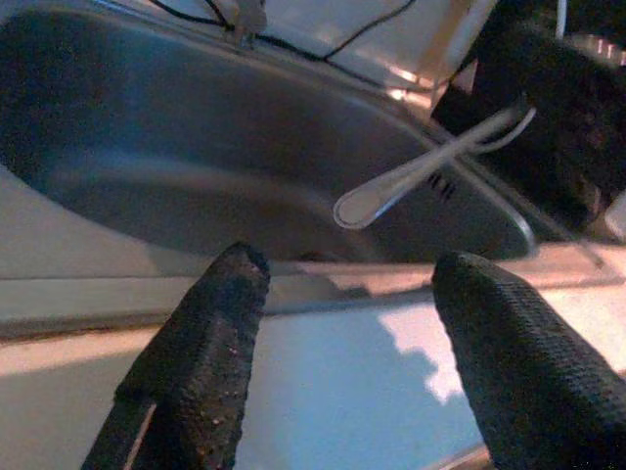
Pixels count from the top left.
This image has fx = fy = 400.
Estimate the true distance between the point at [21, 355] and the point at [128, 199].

37.0 centimetres

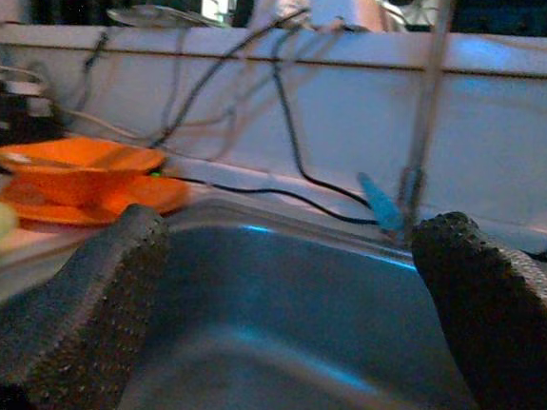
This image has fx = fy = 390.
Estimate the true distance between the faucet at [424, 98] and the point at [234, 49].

25.7 centimetres

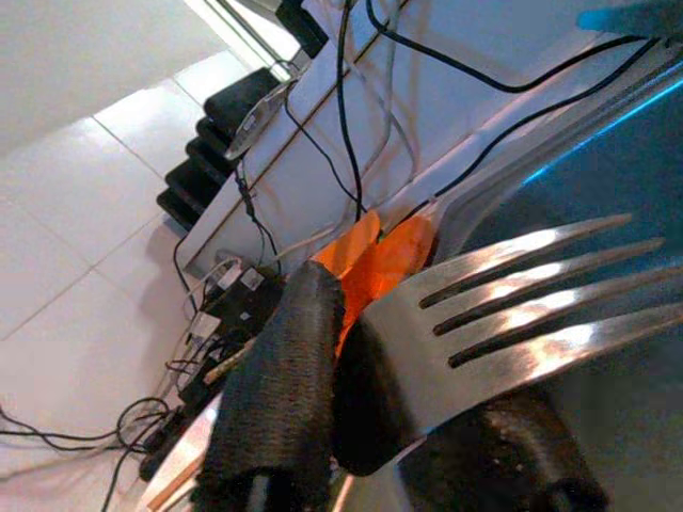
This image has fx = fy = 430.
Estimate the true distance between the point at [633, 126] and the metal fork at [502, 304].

36.5 centimetres

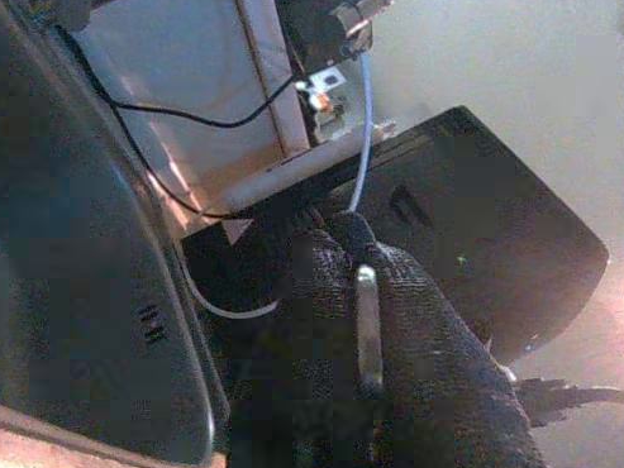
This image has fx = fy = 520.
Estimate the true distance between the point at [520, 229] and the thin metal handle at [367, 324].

54.8 centimetres

